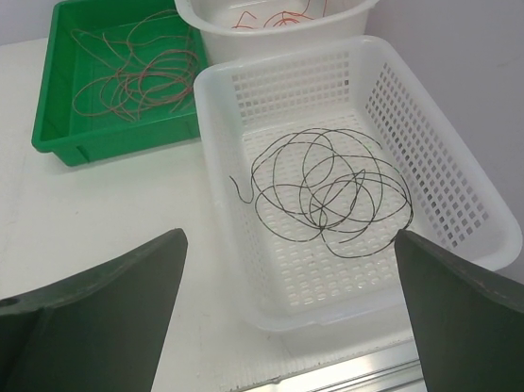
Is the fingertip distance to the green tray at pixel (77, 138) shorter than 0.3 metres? No
